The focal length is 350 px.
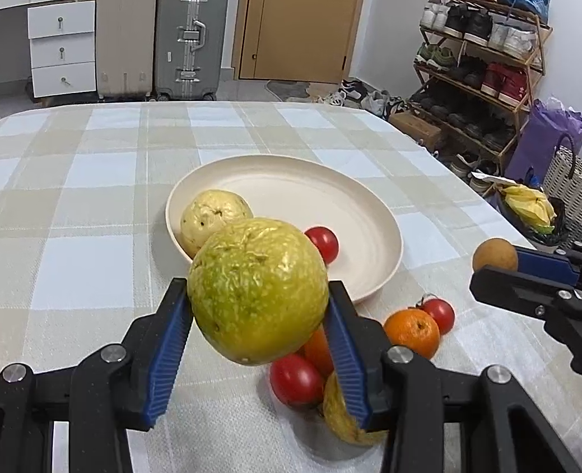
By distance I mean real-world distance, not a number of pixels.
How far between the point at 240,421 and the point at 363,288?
0.157 metres

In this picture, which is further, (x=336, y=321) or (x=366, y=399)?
(x=336, y=321)

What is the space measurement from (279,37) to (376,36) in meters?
0.845

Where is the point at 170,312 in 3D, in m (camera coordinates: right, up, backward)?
(-0.036, -0.023, -0.097)

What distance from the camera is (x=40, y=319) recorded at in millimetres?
214

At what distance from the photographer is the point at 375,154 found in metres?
0.560

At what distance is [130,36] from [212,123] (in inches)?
56.74

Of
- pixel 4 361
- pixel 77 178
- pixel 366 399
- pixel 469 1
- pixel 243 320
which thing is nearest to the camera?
pixel 366 399

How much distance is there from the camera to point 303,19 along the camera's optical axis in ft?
7.627

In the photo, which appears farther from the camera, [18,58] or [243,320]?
[18,58]

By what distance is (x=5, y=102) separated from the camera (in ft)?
5.209

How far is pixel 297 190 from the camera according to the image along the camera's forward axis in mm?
407

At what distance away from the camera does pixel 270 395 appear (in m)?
0.224

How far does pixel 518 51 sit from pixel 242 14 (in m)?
1.893

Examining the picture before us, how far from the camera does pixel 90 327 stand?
0.742 ft

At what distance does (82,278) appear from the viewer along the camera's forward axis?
0.257m

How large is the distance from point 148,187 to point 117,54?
1.620 m

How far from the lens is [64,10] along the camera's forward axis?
122.1 centimetres

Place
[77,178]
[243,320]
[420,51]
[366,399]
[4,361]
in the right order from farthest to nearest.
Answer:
[420,51]
[77,178]
[4,361]
[243,320]
[366,399]

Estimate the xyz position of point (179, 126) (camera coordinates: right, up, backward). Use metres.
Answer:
(-0.175, 0.173, -0.504)

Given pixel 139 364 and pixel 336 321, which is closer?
pixel 139 364

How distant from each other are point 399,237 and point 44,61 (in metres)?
2.048

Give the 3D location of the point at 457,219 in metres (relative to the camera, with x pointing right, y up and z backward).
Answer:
(0.240, 0.019, -0.454)
